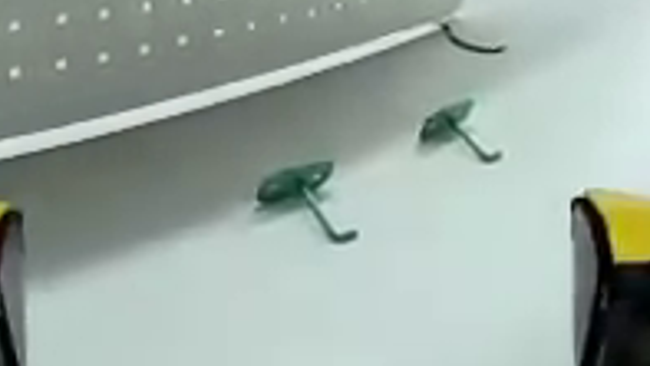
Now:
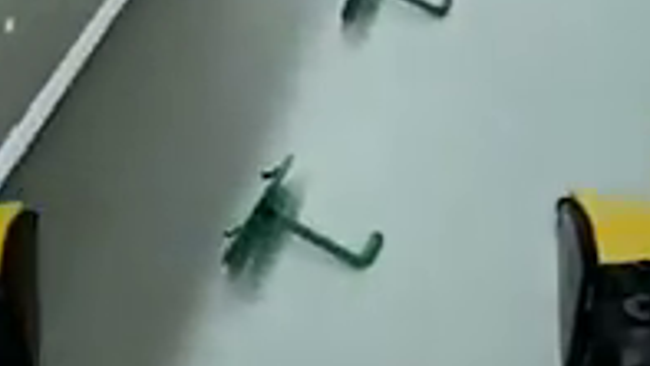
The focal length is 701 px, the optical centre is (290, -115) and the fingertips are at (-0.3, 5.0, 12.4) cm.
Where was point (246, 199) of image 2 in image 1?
[287, 165]
